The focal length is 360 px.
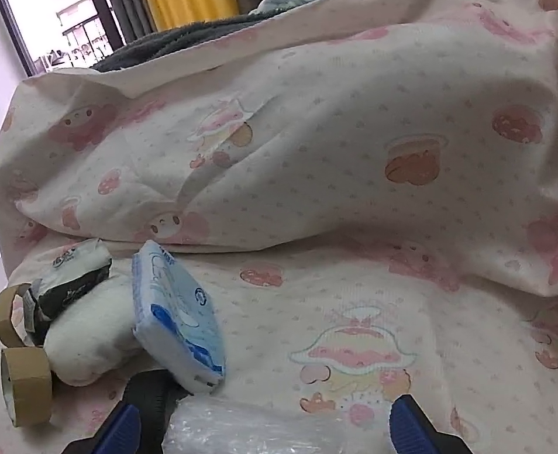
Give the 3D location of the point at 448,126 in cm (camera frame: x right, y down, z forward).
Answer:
(8.4, -5.4, 16.2)

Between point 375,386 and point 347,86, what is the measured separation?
0.471 ft

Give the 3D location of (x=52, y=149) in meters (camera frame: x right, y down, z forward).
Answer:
(-0.232, -0.093, 0.319)

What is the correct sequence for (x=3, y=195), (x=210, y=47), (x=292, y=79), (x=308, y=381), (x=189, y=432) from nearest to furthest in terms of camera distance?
(x=189, y=432), (x=308, y=381), (x=292, y=79), (x=210, y=47), (x=3, y=195)

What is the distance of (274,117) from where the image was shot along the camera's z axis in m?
0.198

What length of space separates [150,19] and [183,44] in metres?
1.622

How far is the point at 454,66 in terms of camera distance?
0.148m

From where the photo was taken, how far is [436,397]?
0.375ft

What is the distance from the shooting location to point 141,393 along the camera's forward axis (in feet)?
0.442

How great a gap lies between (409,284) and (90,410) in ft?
0.598

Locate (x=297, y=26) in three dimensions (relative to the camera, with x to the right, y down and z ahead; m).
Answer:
(0.013, -0.136, 0.214)

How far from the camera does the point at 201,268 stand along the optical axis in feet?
0.797

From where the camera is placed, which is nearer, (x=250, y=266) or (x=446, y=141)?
(x=446, y=141)

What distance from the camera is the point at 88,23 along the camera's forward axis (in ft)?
7.809

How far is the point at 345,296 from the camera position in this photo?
18.5 cm

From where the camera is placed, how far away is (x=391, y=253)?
0.216 metres

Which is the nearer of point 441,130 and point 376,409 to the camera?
point 376,409

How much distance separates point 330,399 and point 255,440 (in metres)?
0.042

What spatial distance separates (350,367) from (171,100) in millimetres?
236

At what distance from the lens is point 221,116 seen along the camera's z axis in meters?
0.222

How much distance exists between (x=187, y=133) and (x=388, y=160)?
0.134 meters

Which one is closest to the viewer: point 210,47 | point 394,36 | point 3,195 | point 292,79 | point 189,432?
point 189,432
